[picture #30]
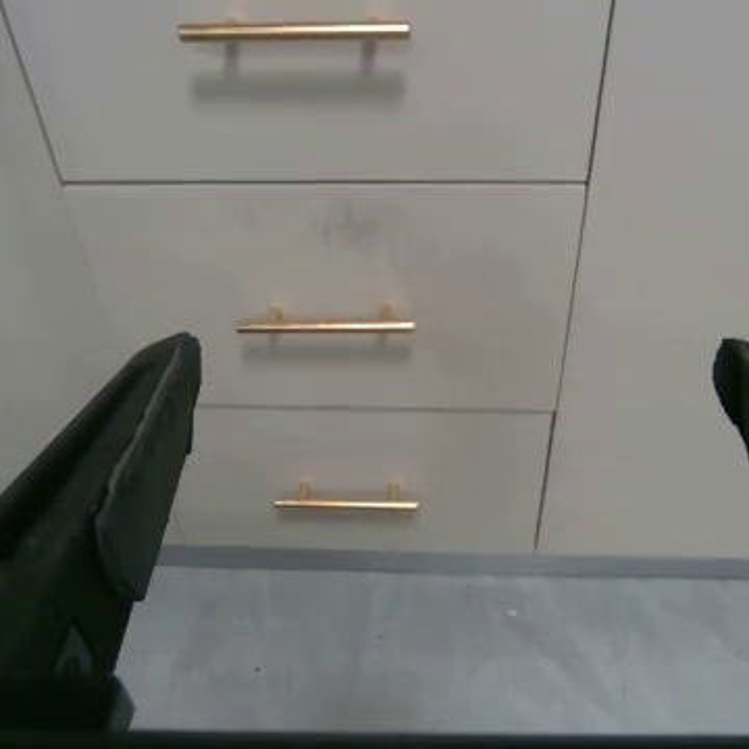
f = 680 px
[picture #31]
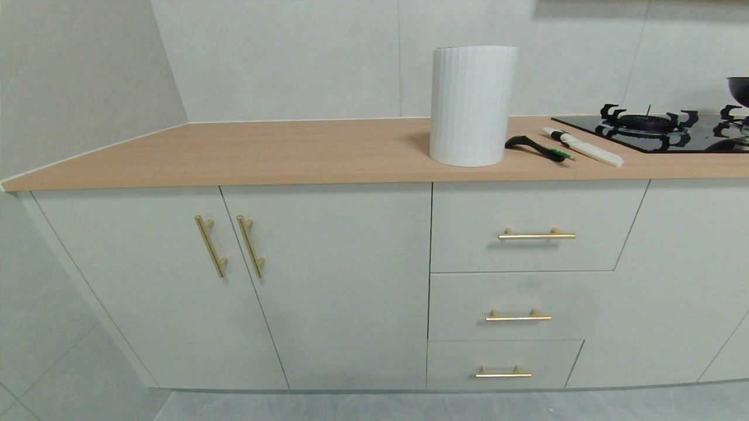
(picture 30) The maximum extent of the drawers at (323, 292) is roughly 403 millimetres.
